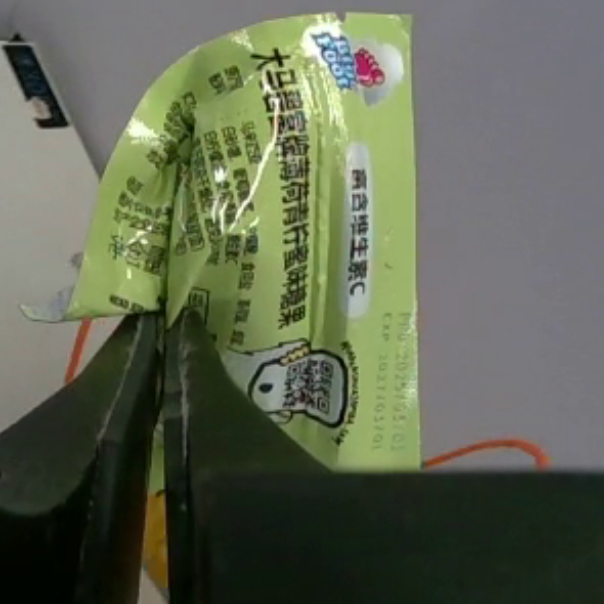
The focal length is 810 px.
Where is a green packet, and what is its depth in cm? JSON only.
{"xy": [259, 195], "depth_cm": 13.9}
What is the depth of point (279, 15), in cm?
56.6
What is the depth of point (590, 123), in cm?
40.8
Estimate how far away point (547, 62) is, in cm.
42.2
